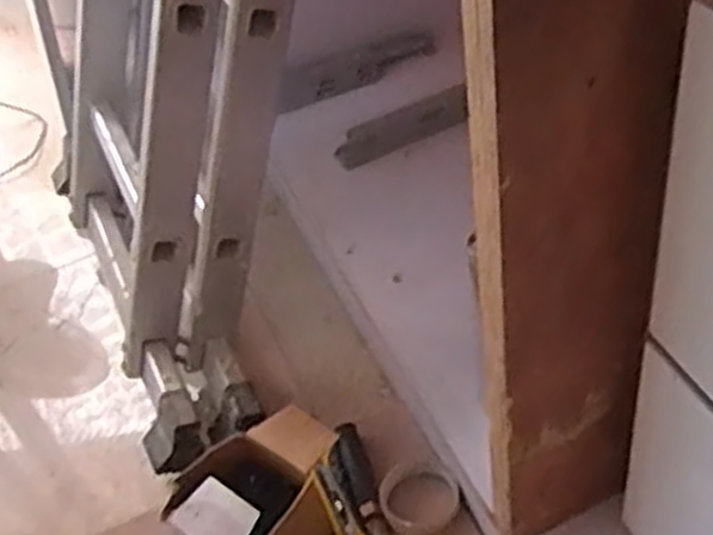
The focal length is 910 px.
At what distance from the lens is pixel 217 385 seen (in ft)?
3.682

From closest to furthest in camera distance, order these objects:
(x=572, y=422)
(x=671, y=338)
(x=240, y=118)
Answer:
(x=671, y=338) → (x=572, y=422) → (x=240, y=118)

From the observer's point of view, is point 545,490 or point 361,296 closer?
point 545,490

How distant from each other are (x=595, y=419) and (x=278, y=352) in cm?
54.1

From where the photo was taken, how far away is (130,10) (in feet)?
4.019

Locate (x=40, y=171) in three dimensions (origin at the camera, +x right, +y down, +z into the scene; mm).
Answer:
(-554, -170, 1668)

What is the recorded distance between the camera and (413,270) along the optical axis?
1.131 meters

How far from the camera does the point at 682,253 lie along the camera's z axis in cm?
57.7

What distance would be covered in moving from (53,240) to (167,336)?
66.4 centimetres

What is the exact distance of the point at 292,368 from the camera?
3.961 ft

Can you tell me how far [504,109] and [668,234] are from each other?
0.153m

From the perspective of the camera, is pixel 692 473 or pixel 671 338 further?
pixel 692 473

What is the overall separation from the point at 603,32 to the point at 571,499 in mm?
505

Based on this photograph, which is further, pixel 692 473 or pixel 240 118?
pixel 240 118

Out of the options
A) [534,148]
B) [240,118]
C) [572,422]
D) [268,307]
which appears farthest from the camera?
[268,307]

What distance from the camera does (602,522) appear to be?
0.871 meters

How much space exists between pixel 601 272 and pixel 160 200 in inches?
21.22

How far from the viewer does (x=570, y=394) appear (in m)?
0.748

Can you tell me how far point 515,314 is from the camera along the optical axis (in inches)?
25.84

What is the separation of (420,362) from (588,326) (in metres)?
0.403

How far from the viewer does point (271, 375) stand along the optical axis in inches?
46.84

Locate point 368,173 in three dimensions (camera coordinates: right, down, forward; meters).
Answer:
(0.018, -0.135, 1.314)

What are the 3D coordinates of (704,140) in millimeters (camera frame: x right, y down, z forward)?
(208, -76, 525)
